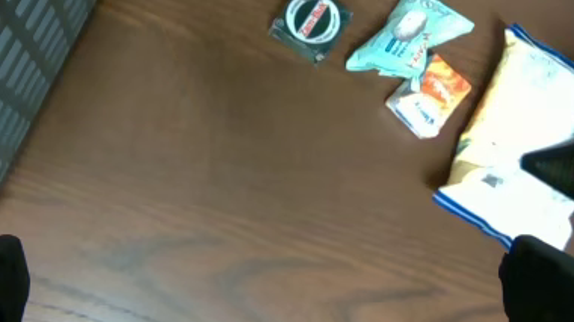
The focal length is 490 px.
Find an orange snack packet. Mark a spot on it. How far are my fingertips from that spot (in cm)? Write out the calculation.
Where the fingertips would meet: pixel (255, 264), depth ≈ 9.5 cm
Orange snack packet: pixel (423, 106), depth ≈ 48.1 cm
Ahead = object depth − fingertip depth = 48.1 − 9.5 = 38.6 cm
Right of the fingertips ≈ 16.1 cm
Down from the fingertips ≈ -1.8 cm
Straight-line distance = √(ahead² + right² + down²) = √(38.6² + 16.1² + (-1.8)²) = 41.9 cm
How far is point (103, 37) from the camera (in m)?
0.486
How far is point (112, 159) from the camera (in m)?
0.457
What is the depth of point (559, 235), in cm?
45.0
